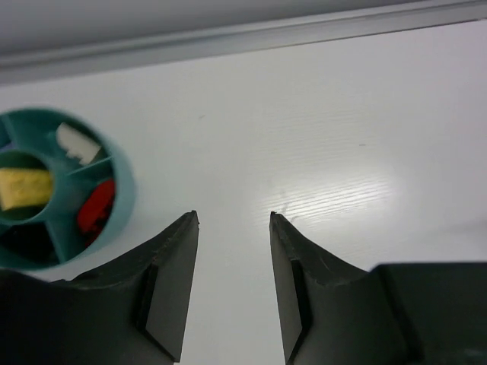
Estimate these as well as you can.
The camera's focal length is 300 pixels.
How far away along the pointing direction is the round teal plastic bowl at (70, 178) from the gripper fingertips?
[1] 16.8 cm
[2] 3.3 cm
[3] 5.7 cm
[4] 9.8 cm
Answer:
[4] 9.8 cm
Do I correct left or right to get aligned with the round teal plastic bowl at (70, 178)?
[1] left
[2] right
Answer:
[1] left
